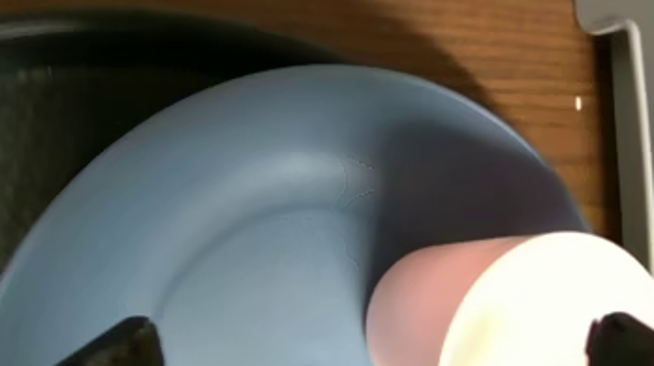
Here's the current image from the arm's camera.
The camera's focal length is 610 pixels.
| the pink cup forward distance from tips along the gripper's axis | 1.9 inches |
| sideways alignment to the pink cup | 1.1 inches right |
